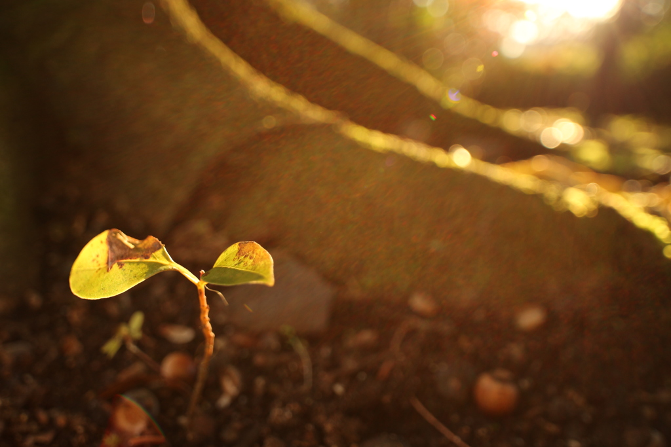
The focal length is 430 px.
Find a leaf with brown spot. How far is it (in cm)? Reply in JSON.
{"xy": [116, 264], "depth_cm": 11.6}
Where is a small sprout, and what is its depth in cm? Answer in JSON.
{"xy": [152, 258], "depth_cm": 11.8}
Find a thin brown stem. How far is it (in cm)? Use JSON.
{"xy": [205, 352], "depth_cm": 14.2}
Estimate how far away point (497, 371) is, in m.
0.198
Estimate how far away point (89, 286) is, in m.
0.114
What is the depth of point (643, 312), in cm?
20.9
